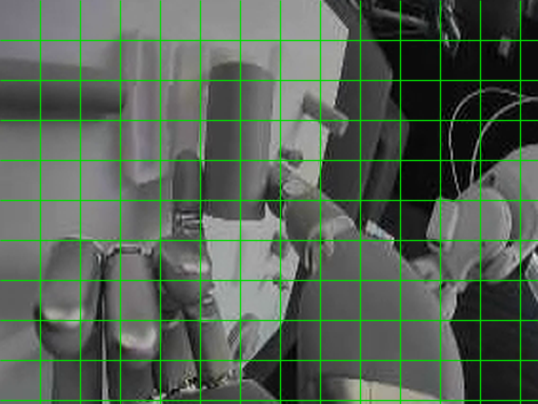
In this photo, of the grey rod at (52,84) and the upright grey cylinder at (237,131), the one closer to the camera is the grey rod.
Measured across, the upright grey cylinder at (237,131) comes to 3 cm.
